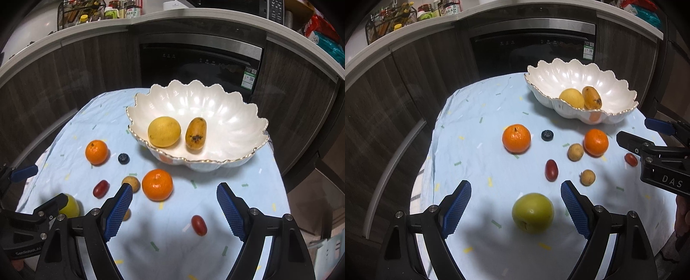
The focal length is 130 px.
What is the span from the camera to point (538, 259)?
0.11 metres

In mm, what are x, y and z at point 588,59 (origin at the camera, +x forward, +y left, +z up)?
(412, -310, 374)

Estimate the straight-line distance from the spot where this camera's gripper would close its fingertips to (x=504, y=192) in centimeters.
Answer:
5.9

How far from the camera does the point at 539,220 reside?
4.58 inches

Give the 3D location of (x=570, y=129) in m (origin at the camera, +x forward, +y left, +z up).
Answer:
(0.241, -0.107, 0.034)

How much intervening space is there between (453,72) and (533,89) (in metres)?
0.52

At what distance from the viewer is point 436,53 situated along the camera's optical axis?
387 millimetres

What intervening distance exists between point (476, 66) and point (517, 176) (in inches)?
26.59

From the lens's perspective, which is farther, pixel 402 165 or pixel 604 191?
pixel 402 165

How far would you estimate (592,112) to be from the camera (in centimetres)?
17.8

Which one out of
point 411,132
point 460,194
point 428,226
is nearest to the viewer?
point 428,226

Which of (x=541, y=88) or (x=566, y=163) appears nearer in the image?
(x=566, y=163)

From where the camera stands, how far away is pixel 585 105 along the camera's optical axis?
25.8 cm

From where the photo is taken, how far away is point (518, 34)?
16.74 inches

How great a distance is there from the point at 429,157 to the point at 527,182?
19.9 cm

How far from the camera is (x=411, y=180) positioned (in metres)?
0.41

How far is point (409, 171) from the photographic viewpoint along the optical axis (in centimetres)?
40.5

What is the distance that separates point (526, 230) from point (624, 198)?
15.6cm

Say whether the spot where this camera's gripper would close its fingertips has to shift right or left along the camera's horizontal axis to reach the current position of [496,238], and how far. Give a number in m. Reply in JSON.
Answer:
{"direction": "left", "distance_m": 0.024}

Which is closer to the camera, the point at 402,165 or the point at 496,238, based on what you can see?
the point at 496,238

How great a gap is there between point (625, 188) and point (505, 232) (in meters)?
0.19

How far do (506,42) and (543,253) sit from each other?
0.70m

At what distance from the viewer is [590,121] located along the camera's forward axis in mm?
205

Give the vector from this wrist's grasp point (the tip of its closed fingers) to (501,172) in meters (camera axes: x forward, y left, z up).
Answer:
(0.068, 0.021, -0.005)

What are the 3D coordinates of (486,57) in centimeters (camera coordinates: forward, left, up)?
(55.7, 14.9, 45.3)

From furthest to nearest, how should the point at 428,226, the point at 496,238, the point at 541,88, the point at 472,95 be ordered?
the point at 472,95, the point at 541,88, the point at 496,238, the point at 428,226

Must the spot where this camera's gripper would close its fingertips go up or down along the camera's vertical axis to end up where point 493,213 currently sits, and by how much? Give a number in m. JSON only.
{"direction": "down", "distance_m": 0.055}
